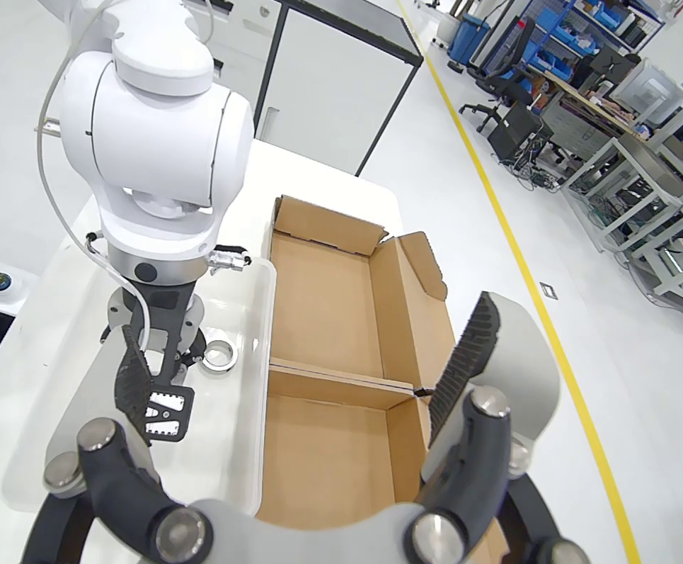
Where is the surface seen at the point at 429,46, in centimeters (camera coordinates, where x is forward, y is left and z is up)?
(546.7, -131.9, 362.1)

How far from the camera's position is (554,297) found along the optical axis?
2.372m

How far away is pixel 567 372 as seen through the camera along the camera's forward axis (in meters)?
1.941

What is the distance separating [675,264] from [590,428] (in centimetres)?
248.9

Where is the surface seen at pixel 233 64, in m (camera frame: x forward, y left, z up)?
(0.949, 0.306, 0.604)

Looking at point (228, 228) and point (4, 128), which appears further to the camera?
point (4, 128)

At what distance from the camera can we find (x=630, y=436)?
5.991ft

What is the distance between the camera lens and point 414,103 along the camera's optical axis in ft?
11.833

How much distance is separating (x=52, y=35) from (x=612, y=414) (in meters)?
3.885

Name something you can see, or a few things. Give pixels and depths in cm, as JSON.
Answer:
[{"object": "cardboard box", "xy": [402, 277], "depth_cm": 60.3}]

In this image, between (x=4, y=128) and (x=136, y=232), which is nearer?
(x=136, y=232)

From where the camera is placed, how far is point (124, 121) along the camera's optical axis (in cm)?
17.8

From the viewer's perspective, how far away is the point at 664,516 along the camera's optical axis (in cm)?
157.2

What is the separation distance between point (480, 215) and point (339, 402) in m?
2.509

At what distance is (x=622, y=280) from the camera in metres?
3.059

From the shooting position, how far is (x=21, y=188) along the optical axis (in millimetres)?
1200

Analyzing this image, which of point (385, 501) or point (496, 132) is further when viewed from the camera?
point (496, 132)

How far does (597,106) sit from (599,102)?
0.071 metres
